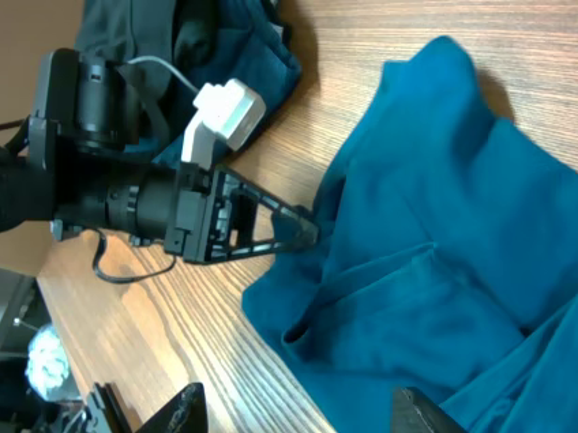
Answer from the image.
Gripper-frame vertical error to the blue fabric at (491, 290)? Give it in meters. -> down by 0.066
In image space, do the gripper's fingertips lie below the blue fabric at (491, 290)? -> yes
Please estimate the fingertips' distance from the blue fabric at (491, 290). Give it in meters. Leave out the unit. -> 0.206
